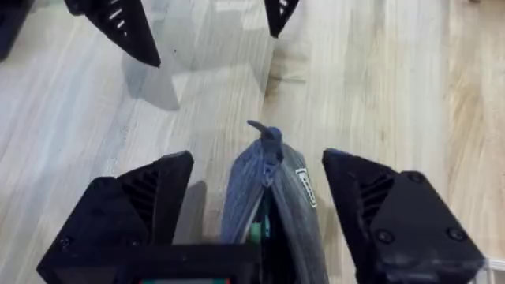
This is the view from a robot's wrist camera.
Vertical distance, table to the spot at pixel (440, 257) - 22.8 cm
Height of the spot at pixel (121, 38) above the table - 11.3 cm
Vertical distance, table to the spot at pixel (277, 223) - 8.7 cm
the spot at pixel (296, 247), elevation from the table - 9.3 cm
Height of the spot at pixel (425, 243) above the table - 22.5 cm
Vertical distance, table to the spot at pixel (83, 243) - 21.2 cm
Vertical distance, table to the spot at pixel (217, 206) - 0.0 cm
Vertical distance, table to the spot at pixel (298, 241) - 9.2 cm
